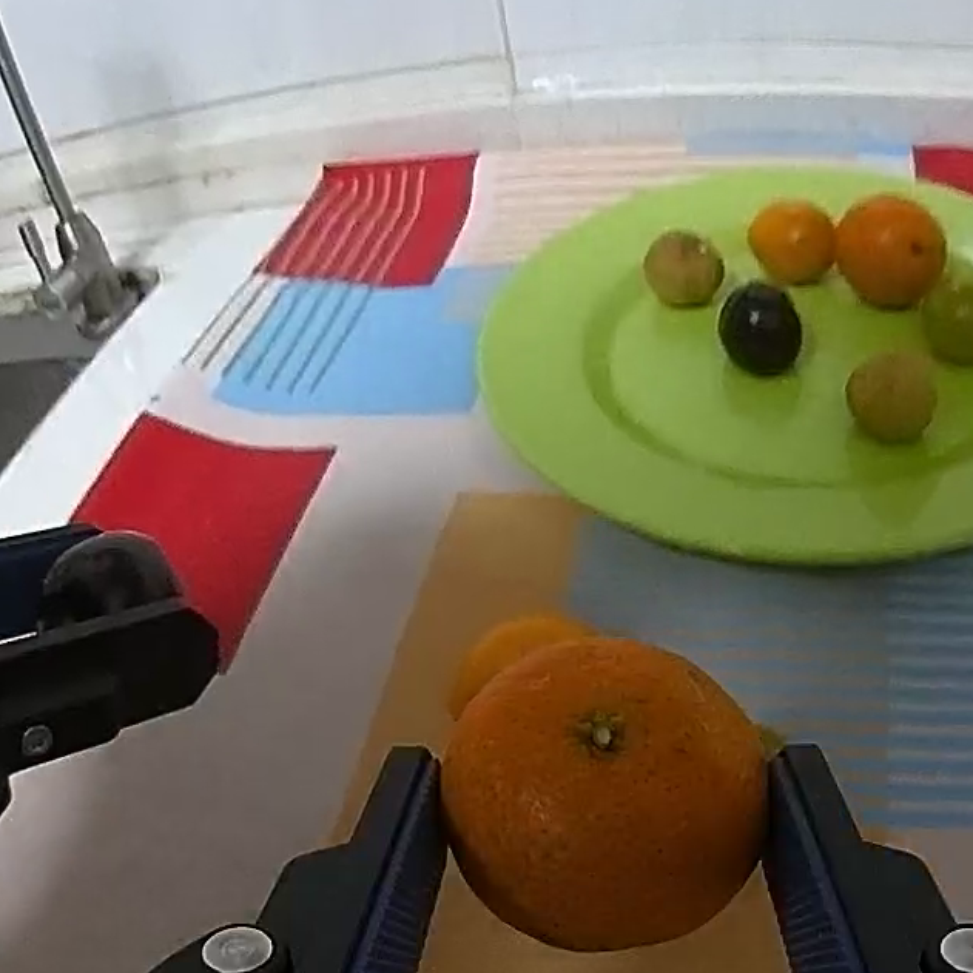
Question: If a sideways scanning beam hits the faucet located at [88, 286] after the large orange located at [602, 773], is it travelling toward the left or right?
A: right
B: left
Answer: B: left

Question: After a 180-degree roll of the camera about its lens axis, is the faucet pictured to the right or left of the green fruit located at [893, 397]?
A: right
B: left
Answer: A: right

